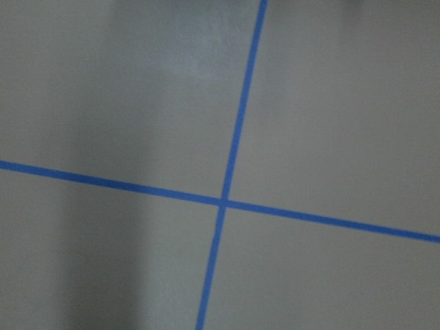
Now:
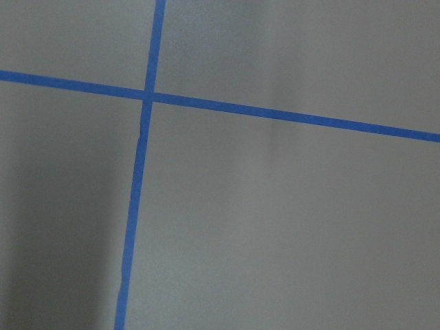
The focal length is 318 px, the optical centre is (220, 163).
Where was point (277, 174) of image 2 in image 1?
[322, 270]
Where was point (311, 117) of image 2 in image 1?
[351, 223]
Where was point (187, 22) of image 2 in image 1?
[257, 144]
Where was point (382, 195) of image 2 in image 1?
[406, 290]
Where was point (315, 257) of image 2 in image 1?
out of view
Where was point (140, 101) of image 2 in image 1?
[217, 207]
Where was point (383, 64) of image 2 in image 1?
[411, 181]
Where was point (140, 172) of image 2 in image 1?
[213, 265]
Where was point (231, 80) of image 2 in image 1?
[289, 191]
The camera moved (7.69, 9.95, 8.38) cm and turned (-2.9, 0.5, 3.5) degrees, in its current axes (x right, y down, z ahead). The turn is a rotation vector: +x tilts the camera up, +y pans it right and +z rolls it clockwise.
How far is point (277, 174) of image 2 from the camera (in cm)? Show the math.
Same point in image 1: (322, 270)
Lens distortion: small
Without the rotation = (322, 270) rotated by (2.9, -0.5, -3.5) degrees = (323, 246)
Disparity in y = 246 - 174 = 72 px
Pixels from centre = 246 - 163 = 83 px
Depth = (focal length * move down - pixels from centre * move ahead) / disparity = (318 * 9.95 - 83 * 8.38) / 72 = (3164.1 - 695.54) / 72 = 2468.56 / 72 = 34.3 cm
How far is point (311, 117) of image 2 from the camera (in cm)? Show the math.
Same point in image 1: (351, 223)
Lens distortion: small
Without the rotation = (351, 223) rotated by (2.9, -0.5, -3.5) degrees = (350, 198)
Disparity in y = 198 - 117 = 81 px
Pixels from centre = 198 - 163 = 35 px
Depth = (focal length * move down - pixels from centre * move ahead) / disparity = (318 * 9.95 - 35 * 8.38) / 81 = (3164.1 - 293.3) / 81 = 2870.8 / 81 = 35.4 cm
